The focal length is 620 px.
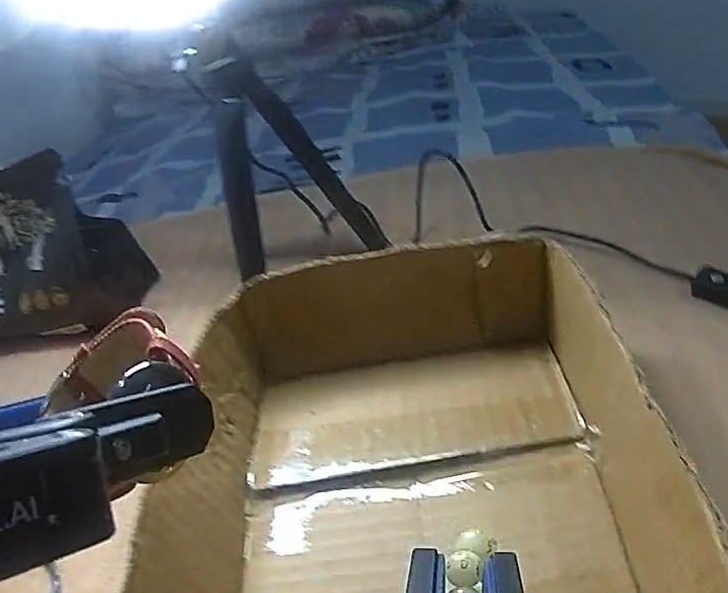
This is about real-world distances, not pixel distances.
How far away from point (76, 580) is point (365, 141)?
0.554 metres

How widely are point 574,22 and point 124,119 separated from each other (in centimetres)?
94.3

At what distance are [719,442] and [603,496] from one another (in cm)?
6.5

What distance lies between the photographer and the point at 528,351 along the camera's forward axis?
30.7 cm

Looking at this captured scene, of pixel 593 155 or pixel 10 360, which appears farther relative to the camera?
pixel 593 155

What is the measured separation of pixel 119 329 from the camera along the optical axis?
186 millimetres

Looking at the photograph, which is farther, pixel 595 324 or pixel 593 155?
pixel 593 155

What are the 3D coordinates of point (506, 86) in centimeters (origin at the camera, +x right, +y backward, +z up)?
(18.5, -80.7, 29.5)

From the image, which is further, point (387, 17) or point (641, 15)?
point (641, 15)

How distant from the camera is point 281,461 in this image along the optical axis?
0.278m

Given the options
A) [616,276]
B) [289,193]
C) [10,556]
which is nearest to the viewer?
[10,556]

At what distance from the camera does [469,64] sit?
37.00 inches

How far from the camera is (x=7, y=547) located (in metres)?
0.079

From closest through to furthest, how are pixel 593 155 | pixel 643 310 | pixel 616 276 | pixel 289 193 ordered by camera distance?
1. pixel 643 310
2. pixel 616 276
3. pixel 593 155
4. pixel 289 193

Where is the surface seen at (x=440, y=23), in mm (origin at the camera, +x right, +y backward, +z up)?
(121, -1037, 496)

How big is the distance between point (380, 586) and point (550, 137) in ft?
1.664

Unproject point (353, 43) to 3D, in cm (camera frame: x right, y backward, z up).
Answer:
(-3.1, -105.8, 45.9)

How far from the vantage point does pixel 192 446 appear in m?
0.154

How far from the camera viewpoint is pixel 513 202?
465 millimetres

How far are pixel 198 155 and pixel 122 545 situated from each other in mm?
610

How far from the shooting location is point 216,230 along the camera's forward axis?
0.537 m

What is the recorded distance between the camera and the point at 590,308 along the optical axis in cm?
24.4

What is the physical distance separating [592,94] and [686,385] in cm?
56.9
